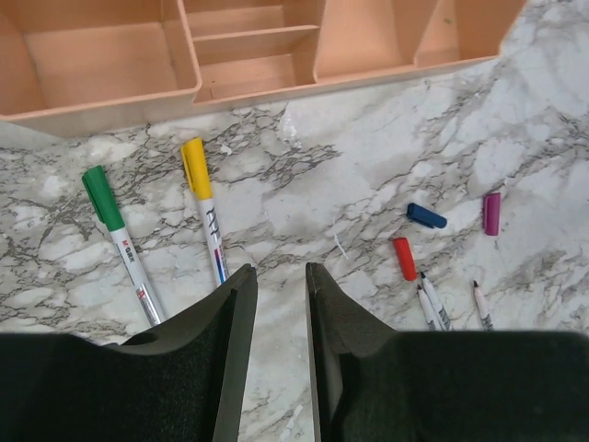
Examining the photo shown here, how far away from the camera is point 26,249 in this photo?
0.737 feet

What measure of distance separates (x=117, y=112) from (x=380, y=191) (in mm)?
209

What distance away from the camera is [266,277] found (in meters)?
0.28

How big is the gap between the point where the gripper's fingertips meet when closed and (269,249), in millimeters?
133

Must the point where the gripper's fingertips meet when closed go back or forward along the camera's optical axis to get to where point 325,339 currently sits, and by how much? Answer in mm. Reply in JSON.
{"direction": "back", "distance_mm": 72}

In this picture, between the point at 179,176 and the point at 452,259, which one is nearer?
the point at 179,176

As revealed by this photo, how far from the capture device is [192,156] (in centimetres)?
24.2

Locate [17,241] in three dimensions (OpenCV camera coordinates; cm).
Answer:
(-17.5, 1.0, 22.2)

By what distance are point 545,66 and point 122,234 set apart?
415 millimetres

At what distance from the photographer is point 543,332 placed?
0.113 feet

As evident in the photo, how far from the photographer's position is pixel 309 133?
0.28 meters

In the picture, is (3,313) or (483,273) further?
(483,273)

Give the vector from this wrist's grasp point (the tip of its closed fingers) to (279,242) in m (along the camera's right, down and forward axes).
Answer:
(-0.007, -0.005, 0.134)

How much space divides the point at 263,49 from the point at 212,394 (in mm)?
216

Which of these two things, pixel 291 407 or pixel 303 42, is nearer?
pixel 303 42

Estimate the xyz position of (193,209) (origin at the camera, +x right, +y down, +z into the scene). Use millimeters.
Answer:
(-74, -12, 257)

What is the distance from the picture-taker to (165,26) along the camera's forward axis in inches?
8.84

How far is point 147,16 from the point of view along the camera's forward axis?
8.74 inches

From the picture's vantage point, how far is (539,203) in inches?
14.95

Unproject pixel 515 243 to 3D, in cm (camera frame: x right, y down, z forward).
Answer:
(22.8, 1.9, 37.5)

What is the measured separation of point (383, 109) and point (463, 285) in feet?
0.63

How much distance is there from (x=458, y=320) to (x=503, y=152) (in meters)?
0.17

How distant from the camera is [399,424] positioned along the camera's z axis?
0.110 ft

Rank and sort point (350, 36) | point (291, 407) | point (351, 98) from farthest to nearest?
1. point (291, 407)
2. point (351, 98)
3. point (350, 36)

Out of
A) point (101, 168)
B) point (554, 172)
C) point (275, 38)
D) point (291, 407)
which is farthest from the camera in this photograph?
point (554, 172)

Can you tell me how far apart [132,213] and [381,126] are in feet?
0.67

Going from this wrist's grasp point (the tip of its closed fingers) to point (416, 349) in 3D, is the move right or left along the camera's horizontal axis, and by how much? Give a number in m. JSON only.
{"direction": "right", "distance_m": 0.018}
